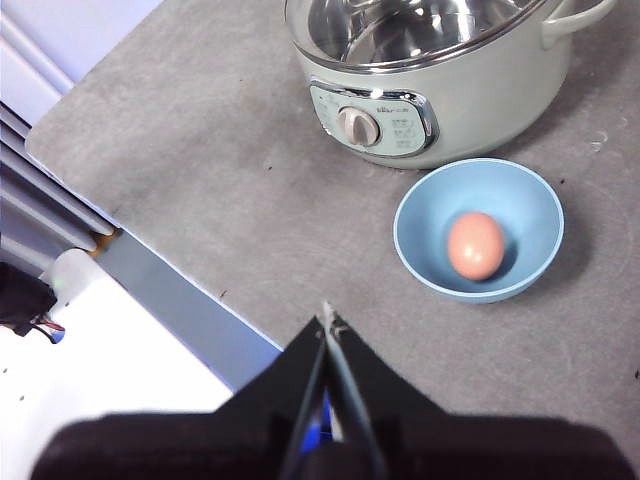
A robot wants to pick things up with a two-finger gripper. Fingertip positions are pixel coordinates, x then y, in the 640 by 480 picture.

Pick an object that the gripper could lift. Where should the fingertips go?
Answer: [[386, 251], [462, 244]]

